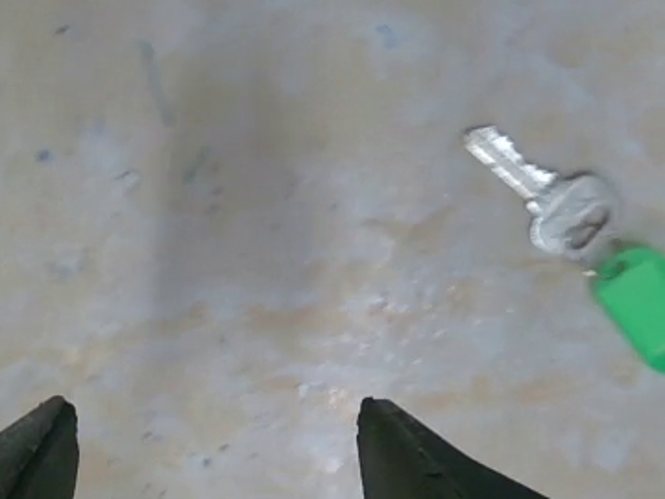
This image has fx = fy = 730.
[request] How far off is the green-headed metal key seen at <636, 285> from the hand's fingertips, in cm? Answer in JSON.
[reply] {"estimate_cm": 14.5}
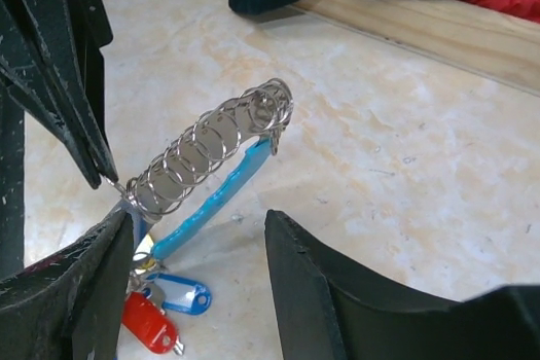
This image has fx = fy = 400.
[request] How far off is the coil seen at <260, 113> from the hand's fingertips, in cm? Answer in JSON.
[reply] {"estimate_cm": 6.4}
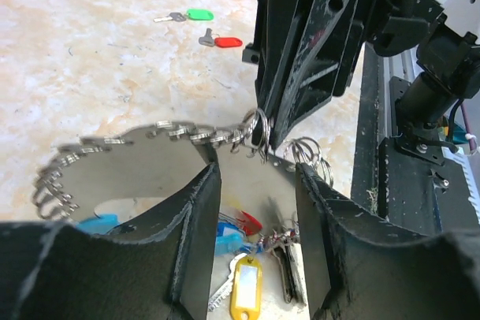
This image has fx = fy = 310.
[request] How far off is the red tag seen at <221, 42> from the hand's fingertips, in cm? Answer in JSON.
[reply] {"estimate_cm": 36.0}
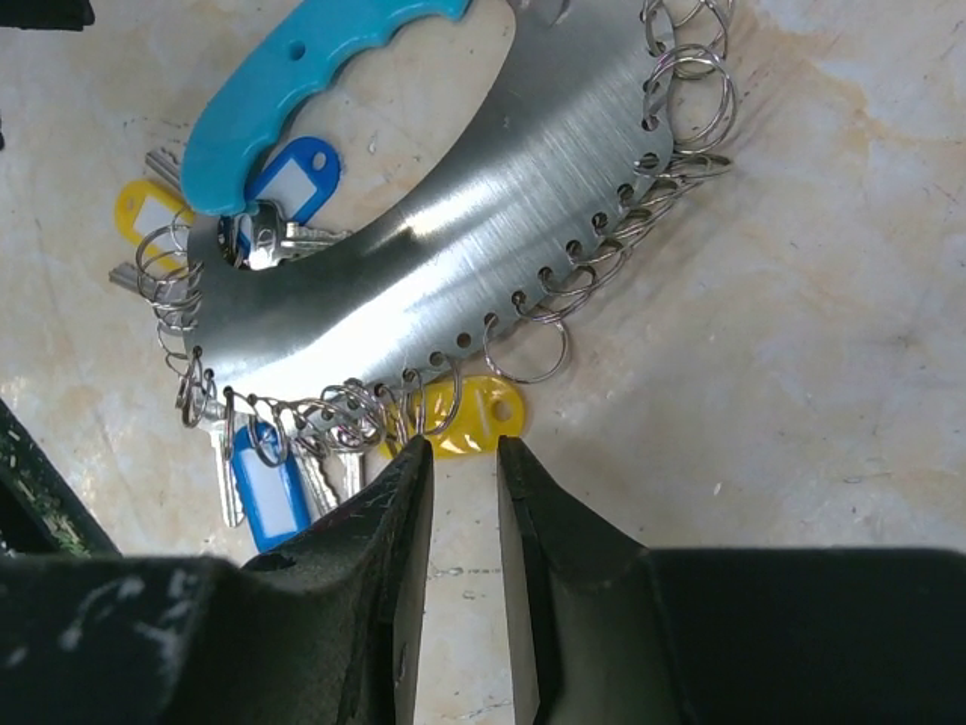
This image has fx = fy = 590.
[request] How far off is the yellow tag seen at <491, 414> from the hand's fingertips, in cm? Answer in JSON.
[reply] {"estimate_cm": 1.9}
